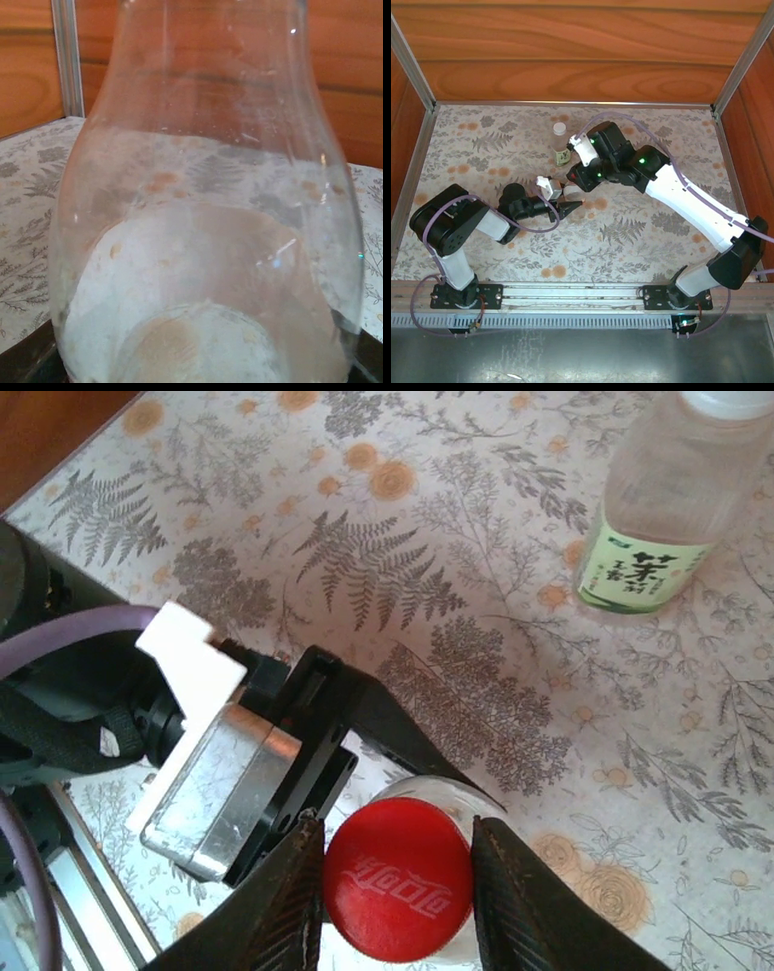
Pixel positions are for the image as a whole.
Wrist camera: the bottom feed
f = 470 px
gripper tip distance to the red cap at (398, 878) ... 0.3 in
